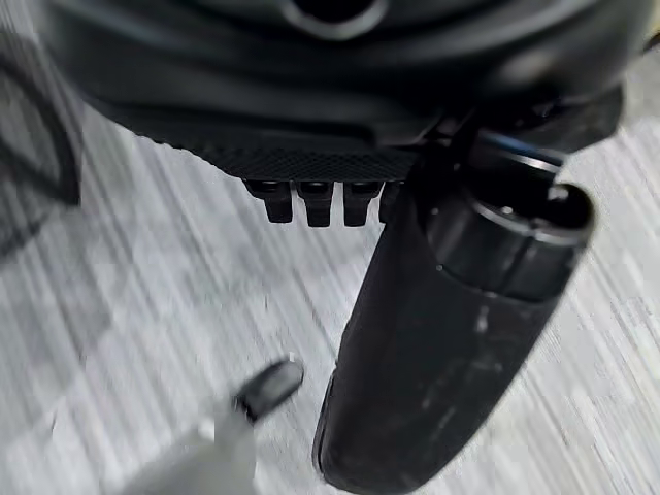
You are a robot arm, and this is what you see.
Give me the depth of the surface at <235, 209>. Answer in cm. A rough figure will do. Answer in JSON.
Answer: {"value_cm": 68}
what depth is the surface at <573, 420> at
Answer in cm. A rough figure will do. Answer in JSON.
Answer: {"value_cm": 70}
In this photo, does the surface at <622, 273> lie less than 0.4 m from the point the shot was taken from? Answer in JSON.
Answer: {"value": false}
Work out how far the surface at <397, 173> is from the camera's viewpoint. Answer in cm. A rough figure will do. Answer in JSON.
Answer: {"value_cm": 8}
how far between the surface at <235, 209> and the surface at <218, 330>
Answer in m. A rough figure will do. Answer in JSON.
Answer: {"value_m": 0.26}
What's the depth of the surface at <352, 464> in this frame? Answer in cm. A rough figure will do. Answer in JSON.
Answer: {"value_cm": 8}
